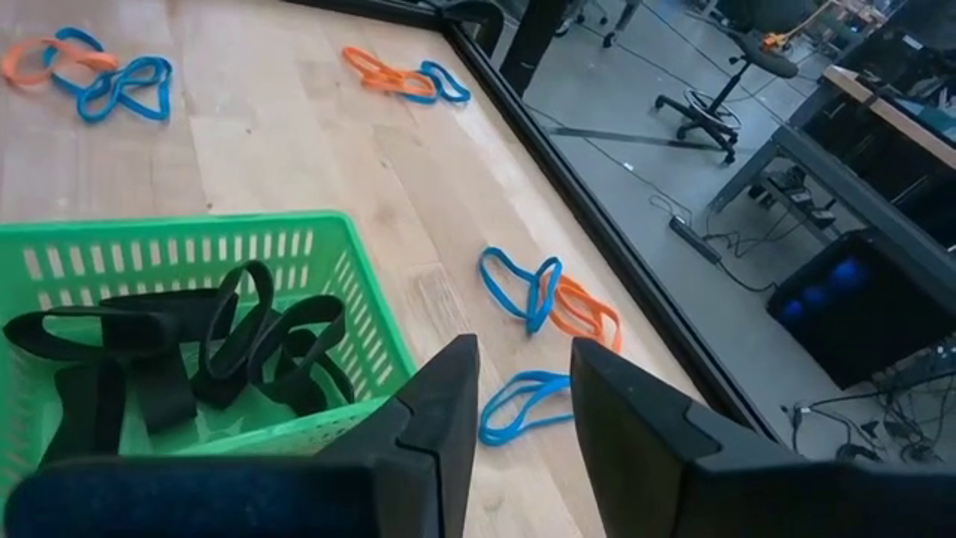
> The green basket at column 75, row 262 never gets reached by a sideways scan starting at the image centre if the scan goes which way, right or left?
right
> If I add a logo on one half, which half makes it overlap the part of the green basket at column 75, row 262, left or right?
left
